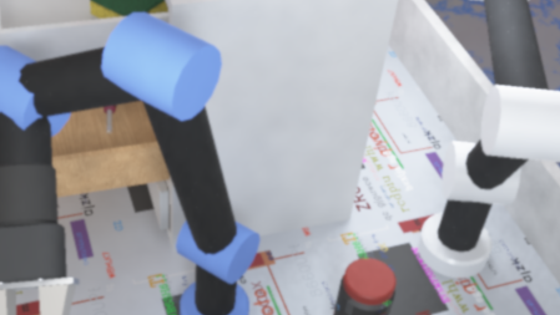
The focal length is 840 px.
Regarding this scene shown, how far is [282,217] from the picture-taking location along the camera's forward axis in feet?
3.80

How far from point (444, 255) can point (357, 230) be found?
13.3 centimetres

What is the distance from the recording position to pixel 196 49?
2.141ft

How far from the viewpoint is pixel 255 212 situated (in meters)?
1.13

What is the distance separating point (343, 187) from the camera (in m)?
1.15

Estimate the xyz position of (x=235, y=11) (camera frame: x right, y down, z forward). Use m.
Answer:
(-0.048, -0.155, 0.895)

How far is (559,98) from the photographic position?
0.87 m

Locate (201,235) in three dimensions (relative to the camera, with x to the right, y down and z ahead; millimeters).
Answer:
(-84, 84, 894)

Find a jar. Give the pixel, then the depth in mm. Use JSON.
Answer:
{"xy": [362, 309], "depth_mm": 957}

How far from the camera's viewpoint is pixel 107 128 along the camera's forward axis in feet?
3.66

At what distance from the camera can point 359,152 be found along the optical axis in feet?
3.65

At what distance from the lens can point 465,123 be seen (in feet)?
4.33
